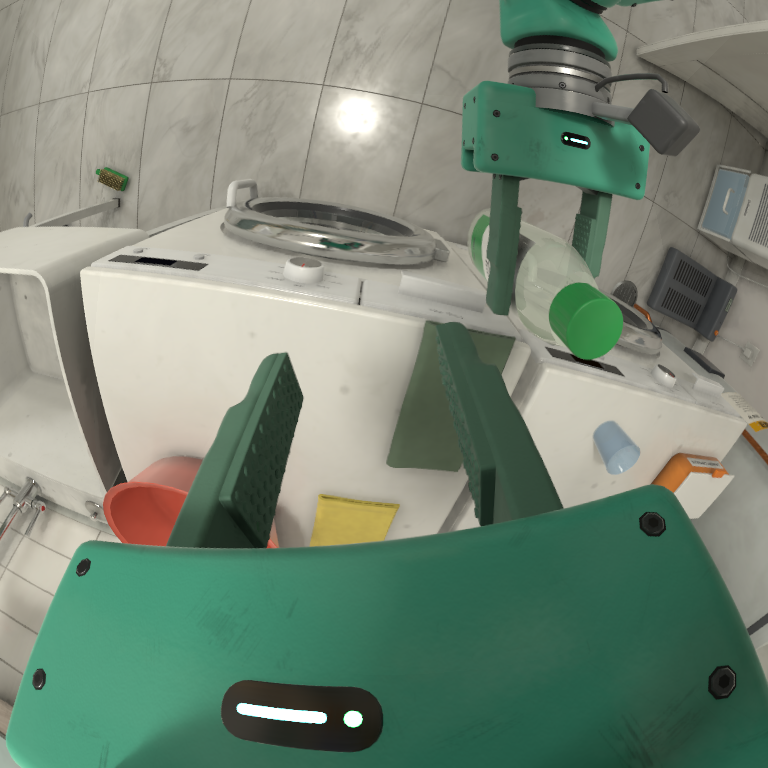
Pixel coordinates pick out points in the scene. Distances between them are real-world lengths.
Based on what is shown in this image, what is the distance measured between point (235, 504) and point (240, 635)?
44mm

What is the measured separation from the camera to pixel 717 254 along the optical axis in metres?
1.11

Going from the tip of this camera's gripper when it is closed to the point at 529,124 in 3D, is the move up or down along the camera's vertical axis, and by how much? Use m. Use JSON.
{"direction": "up", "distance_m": 0.123}

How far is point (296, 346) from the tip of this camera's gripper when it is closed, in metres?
0.30

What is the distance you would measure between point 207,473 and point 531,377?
470 mm

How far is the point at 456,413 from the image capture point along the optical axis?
0.10 meters

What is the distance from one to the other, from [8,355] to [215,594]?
47.96 inches

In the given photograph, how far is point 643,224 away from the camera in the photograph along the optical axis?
3.559 ft

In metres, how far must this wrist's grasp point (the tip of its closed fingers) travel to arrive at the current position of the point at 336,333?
0.28

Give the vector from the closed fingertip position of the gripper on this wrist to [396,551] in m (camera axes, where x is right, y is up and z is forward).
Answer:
(0.009, -0.035, -0.100)

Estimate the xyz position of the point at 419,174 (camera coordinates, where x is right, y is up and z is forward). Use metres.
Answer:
(0.112, 0.662, 1.039)

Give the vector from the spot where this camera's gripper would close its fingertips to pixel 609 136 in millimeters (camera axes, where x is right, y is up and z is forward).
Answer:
(134, 127, 3)

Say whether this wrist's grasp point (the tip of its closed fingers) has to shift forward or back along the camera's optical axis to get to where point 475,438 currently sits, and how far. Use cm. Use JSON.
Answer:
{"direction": "back", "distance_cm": 6.7}

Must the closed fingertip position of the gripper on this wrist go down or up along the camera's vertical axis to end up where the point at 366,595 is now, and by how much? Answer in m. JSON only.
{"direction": "down", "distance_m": 0.039}

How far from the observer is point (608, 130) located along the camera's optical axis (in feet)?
0.48

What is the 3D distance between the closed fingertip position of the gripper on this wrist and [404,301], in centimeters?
32.4

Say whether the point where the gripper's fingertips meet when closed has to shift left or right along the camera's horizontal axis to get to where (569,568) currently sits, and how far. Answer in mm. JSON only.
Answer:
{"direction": "right", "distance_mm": 30}

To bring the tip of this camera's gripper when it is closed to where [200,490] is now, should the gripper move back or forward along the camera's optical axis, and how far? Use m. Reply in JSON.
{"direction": "back", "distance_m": 0.067}

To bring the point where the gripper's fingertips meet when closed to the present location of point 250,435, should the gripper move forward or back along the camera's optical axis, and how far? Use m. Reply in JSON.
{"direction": "back", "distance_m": 0.051}

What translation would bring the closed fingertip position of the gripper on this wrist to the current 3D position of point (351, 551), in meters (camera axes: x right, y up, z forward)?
(0.003, -0.036, -0.098)
